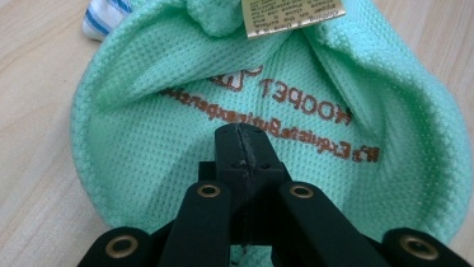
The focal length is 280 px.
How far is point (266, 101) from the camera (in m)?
0.104
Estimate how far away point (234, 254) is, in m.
0.086
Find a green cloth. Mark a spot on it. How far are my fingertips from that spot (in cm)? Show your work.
Where the fingertips would meet: at (237, 148), depth ≈ 11.4 cm
Green cloth: at (148, 123), depth ≈ 9.7 cm
Forward = object depth − fingertip depth = 9.7 − 11.4 = -1.7 cm
Right of the fingertips ≈ -3.3 cm
Down from the fingertips ≈ -0.9 cm
Total distance = √(forward² + right² + down²) = √((-1.7)² + (-3.3)² + (-0.9)²) = 3.8 cm
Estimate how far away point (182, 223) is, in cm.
5.9
